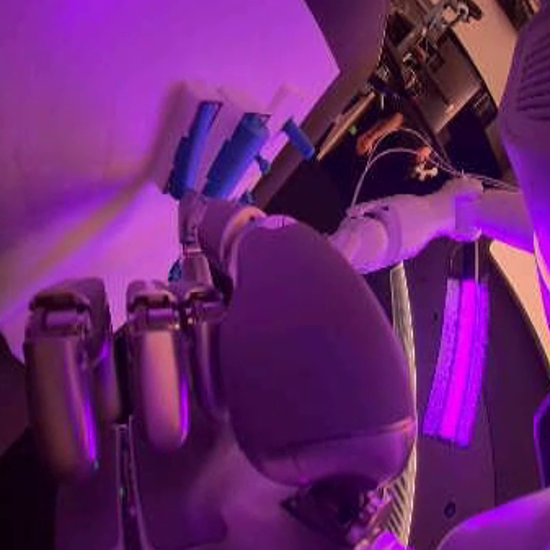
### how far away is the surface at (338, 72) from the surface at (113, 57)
Approx. 12.6 inches

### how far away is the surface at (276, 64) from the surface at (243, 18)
Approx. 2.4 inches

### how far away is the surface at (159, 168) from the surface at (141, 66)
Approx. 2.3 inches

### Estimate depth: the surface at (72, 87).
Approx. 1.5 inches

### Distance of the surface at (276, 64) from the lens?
Approx. 5.1 inches

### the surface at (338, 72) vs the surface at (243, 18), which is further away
The surface at (338, 72)

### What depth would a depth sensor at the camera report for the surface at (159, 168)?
Approx. 4.3 inches

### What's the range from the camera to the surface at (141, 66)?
Approx. 2.2 inches

